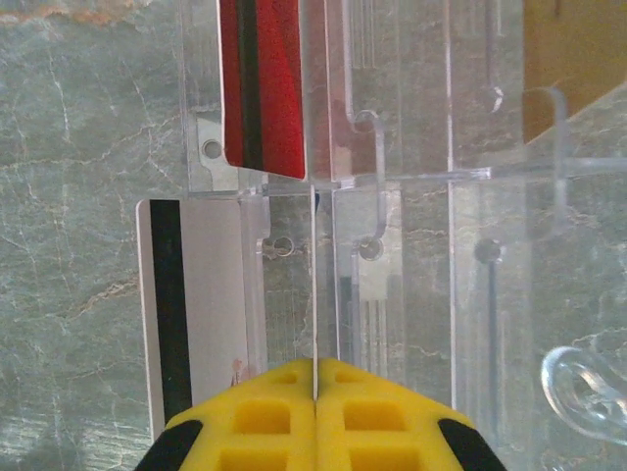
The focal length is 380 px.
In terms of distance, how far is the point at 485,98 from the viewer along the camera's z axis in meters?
0.163

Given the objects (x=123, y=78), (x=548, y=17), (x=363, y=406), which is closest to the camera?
(x=363, y=406)

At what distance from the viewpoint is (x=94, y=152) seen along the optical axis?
0.144 meters

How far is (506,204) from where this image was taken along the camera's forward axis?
16.7cm

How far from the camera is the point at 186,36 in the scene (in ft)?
0.477

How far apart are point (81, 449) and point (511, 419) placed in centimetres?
18.3

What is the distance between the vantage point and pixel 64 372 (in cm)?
14.7

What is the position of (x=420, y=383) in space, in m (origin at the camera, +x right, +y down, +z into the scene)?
(0.045, 0.066, 0.166)

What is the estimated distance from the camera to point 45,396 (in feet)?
0.480

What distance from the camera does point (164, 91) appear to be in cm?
14.6

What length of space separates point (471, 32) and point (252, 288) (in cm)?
14.1

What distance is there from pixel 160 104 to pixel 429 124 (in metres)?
0.108

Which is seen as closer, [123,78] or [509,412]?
[123,78]

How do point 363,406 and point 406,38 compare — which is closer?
point 363,406

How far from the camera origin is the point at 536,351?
0.173 m

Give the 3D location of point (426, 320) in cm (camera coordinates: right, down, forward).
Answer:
(4.7, 3.8, 16.5)

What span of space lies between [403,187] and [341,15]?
73 millimetres
